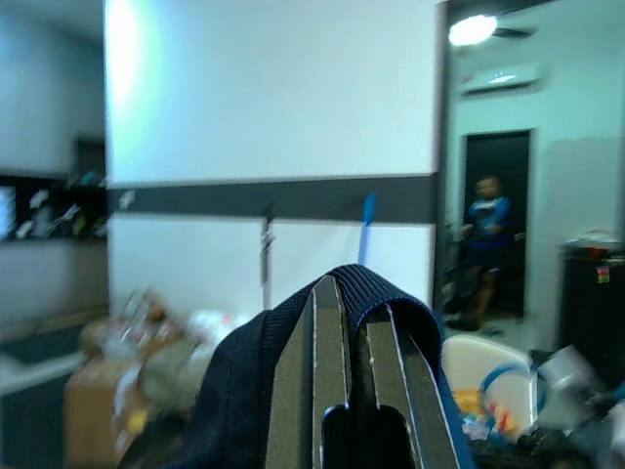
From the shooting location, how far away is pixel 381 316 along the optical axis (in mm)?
85

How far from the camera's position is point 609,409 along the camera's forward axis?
320 millimetres

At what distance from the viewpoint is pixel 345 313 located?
0.285ft

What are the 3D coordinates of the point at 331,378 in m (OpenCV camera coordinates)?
(0.003, 0.025, 0.069)

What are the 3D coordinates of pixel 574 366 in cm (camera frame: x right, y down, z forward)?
(22.0, 11.3, 33.7)

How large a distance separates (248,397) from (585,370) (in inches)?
13.32

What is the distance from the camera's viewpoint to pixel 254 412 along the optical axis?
11.3cm

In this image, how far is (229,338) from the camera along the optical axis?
13.3cm

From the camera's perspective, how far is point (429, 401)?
69mm

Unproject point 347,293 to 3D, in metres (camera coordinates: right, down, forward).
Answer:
(0.007, 0.014, 0.093)

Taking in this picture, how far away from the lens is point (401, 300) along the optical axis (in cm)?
8.7

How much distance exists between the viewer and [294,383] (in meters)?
0.071

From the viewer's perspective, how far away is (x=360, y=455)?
6.4cm

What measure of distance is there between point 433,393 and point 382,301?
2.2 cm

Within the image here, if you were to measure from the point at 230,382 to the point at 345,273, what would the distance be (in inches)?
2.00
